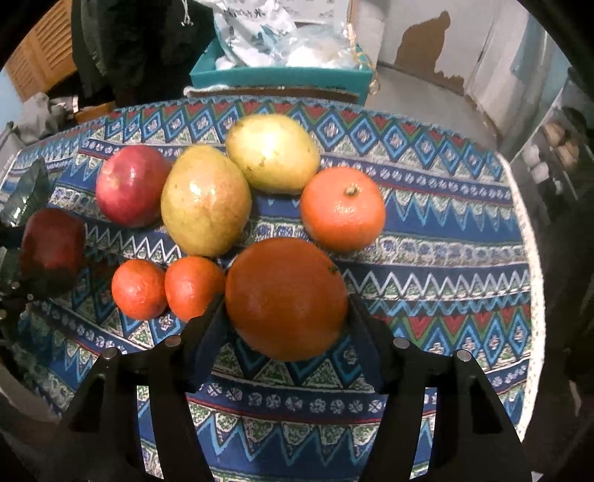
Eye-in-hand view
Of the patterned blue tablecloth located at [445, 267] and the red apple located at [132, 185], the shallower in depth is the red apple.
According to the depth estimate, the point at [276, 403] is 127mm from the camera.
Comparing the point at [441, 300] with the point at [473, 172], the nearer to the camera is the point at [441, 300].
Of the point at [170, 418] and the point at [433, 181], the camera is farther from the point at [433, 181].
